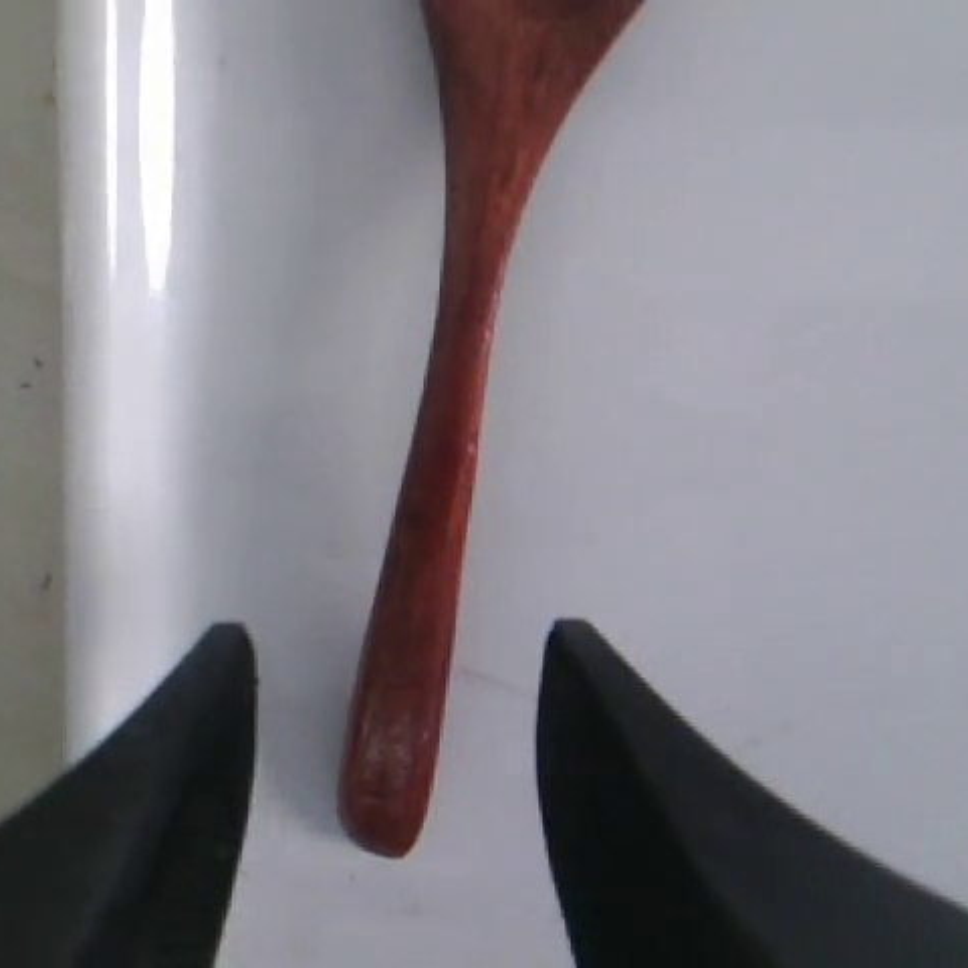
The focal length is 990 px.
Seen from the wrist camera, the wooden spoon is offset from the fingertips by 15 mm right.
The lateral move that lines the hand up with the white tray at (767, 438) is 56 mm right.
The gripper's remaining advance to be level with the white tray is 41 mm.
